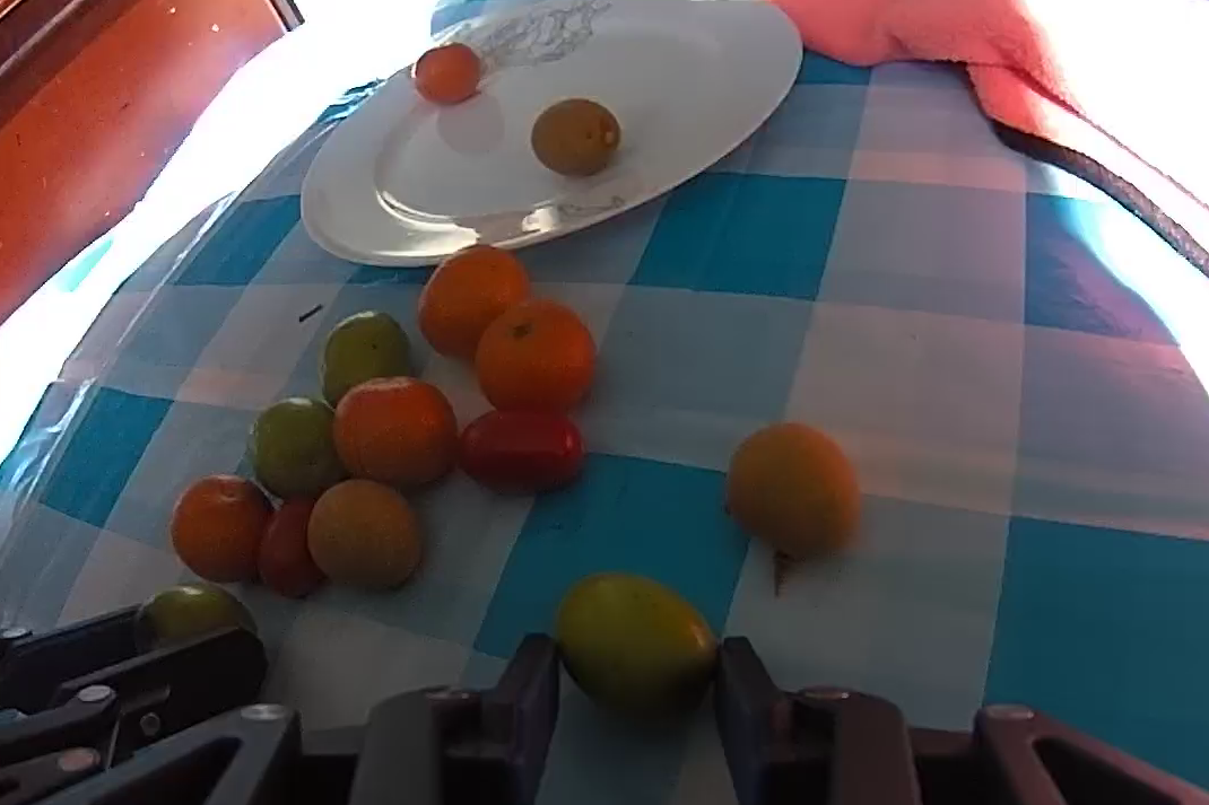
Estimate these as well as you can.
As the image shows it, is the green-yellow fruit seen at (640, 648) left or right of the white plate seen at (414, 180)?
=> right
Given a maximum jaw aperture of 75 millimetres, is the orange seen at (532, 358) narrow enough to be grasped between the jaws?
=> yes
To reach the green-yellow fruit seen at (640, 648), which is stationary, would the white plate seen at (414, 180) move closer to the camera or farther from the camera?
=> closer
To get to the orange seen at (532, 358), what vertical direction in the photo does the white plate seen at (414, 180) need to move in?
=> down
